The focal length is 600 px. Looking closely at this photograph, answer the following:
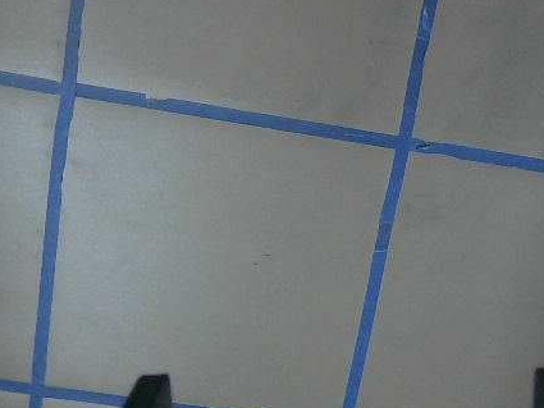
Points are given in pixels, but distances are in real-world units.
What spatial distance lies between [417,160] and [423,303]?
11.6 centimetres

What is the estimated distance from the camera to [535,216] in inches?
17.87

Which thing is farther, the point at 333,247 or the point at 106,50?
the point at 333,247

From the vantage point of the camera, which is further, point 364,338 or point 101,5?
point 364,338

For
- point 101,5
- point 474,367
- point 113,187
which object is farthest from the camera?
point 474,367

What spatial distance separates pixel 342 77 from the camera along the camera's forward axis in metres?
0.431

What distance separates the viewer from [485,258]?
46.3cm

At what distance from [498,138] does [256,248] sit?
20.2 cm

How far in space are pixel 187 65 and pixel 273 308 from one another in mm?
198

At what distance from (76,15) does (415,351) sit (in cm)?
36.2

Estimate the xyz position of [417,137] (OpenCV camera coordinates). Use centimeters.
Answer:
(11.0, -5.0, 44.1)

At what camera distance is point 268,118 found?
1.440ft

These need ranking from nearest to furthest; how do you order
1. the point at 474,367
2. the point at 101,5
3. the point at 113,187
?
the point at 101,5, the point at 113,187, the point at 474,367

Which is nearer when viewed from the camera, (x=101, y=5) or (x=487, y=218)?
(x=101, y=5)

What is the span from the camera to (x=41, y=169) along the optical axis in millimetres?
450

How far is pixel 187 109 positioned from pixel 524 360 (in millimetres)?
335

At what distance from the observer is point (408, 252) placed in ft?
1.515

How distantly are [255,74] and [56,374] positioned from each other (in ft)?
0.930

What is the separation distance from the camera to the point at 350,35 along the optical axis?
0.424 m

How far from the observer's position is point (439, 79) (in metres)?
0.430

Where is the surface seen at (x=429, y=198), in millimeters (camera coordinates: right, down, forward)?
(121, -4, 452)

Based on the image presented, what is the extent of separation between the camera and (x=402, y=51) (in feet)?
1.398

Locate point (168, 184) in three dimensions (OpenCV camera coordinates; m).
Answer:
(-0.078, -0.015, 0.452)
